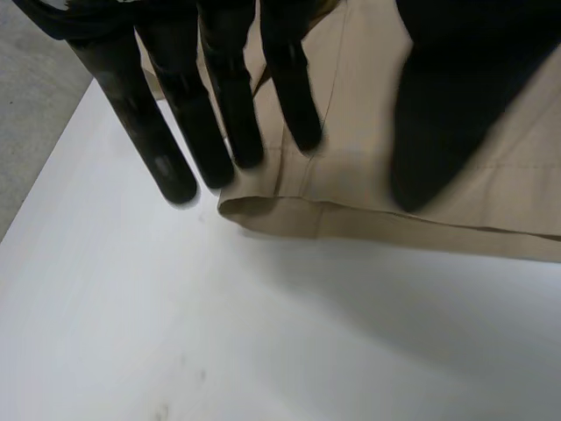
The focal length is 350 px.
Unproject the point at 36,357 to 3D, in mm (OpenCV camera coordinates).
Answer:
(-309, 181, 430)

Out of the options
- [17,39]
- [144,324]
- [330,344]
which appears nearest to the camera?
[330,344]

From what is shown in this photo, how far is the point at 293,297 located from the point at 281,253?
0.042 metres

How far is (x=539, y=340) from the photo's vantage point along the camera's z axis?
197 millimetres

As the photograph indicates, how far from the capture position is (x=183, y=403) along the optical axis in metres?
0.299

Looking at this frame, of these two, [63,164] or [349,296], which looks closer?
[349,296]

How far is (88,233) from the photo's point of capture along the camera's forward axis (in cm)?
48.2

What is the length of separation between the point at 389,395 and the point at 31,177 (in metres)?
0.693

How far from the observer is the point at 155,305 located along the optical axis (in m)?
0.361

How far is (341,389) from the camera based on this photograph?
0.241 meters

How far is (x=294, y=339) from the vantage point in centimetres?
27.3

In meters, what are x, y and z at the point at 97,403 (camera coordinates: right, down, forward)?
(-0.188, 0.195, 0.349)

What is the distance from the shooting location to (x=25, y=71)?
59.3 centimetres

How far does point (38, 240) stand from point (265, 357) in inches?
18.48

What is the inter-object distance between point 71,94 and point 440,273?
0.707 metres

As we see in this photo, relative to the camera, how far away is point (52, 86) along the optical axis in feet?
2.050

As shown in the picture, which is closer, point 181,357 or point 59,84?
point 181,357

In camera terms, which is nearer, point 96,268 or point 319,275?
point 319,275

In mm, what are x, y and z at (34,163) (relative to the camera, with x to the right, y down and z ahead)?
(-455, -92, 629)

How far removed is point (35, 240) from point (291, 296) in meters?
0.486

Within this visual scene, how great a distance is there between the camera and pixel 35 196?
0.611m

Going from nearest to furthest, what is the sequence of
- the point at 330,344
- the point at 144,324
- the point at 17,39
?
1. the point at 330,344
2. the point at 144,324
3. the point at 17,39

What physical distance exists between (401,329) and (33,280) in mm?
529
